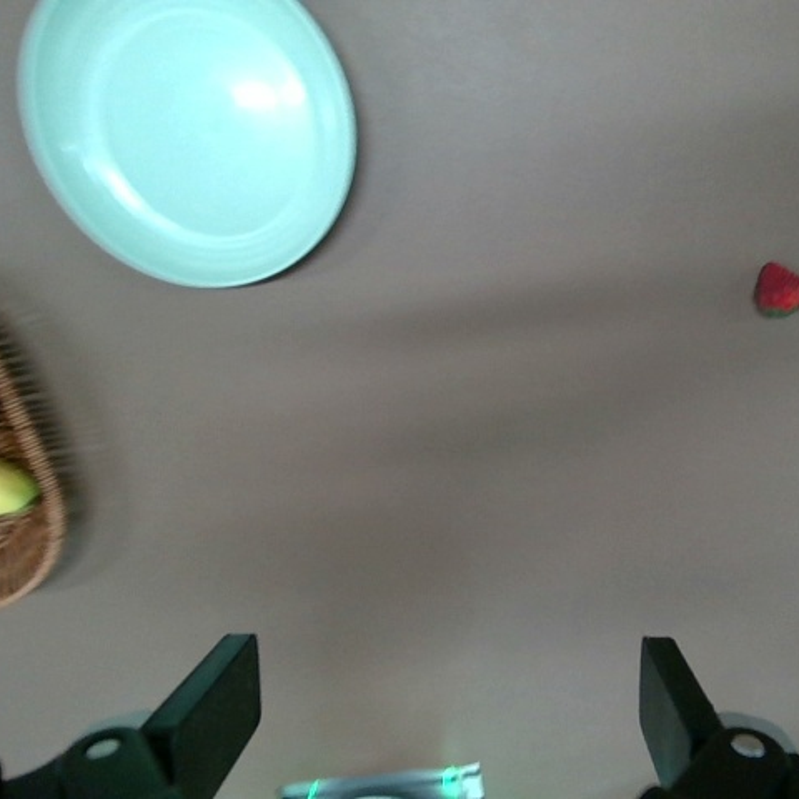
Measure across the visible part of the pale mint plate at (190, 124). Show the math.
True span ≈ 20.3 cm
Edge pixels: (29, 143), (355, 143)
Apparent span = 355 − 29 = 326 px
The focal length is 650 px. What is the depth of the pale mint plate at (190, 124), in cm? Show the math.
Distance = focal length × true span ÷ apparent span = 650 × 20.3 ÷ 326 = 40.5 cm
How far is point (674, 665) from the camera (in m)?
0.133
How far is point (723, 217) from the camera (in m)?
0.454
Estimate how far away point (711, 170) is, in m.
0.443
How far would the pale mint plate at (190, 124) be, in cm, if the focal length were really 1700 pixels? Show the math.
Distance = focal length × true span ÷ apparent span = 1700 × 20.3 ÷ 326 = 105.9 cm
